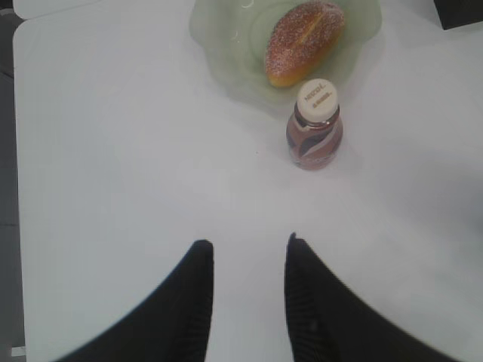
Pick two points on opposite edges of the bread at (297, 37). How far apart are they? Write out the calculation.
Real span ≈ 6.5 cm
Edge pixels: (280, 20), (321, 61)
Span in pixels = √((321 − 280)² + (61 − 20)²) = 58 px
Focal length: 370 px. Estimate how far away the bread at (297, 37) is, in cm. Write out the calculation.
Depth = focal length × real span / span in pixels = 370 × 6.5 / 58 = 41.5 cm
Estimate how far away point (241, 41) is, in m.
0.484
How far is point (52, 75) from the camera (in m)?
0.526
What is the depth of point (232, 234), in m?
0.443
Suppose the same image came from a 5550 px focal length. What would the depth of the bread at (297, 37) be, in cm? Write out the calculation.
Depth = focal length × real span / span in pixels = 5550 × 6.5 / 58 = 622.0 cm
